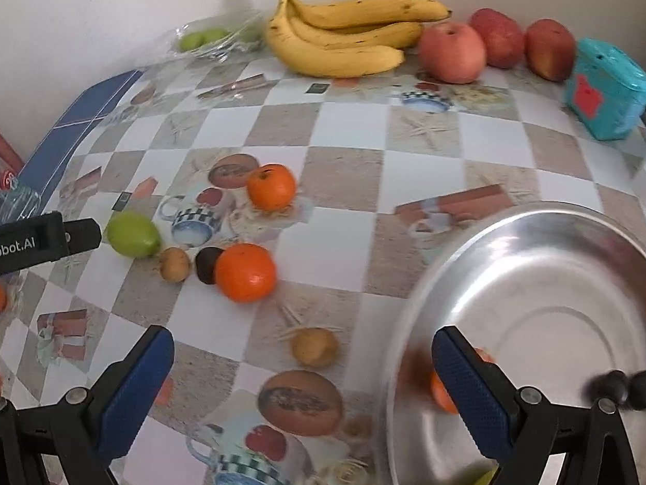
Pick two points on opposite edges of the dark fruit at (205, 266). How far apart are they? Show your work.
Real size ≈ 2.6 cm
Opposite edges: (202, 282), (210, 246)
Apparent size = √((210 - 202)² + (282 - 246)²) = 37 px
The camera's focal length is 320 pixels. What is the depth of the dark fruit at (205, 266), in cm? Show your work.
Depth = focal length × real size / apparent size = 320 × 2.6 / 37 = 22.5 cm
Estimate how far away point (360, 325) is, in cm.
18.7
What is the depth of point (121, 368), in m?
0.076
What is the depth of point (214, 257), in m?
0.216
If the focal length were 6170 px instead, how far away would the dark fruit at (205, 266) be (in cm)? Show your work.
Depth = focal length × real size / apparent size = 6170 × 2.6 / 37 = 433.6 cm
